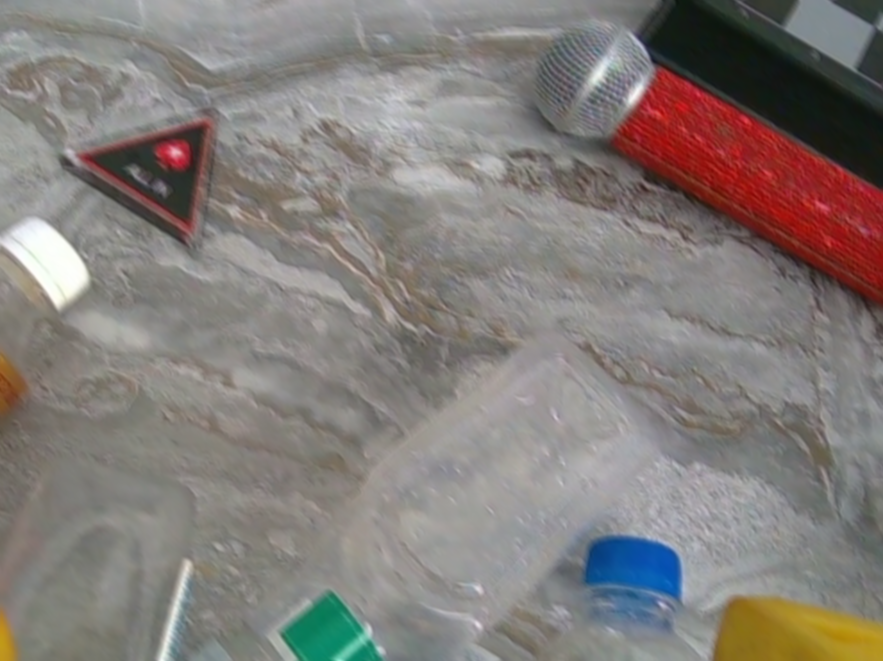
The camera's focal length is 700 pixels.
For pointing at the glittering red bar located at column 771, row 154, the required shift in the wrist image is up.
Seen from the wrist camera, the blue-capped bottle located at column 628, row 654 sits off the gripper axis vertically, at 9 centimeters down.
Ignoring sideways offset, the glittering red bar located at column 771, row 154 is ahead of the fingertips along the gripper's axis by 25 centimeters.
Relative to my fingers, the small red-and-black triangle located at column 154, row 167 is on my left.
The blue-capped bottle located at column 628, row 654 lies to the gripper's right.
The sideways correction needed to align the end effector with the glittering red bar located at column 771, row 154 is 18 centimeters right.
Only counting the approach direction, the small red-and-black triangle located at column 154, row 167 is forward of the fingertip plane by 23 centimeters.
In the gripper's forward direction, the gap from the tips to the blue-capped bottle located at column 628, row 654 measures 8 centimeters.
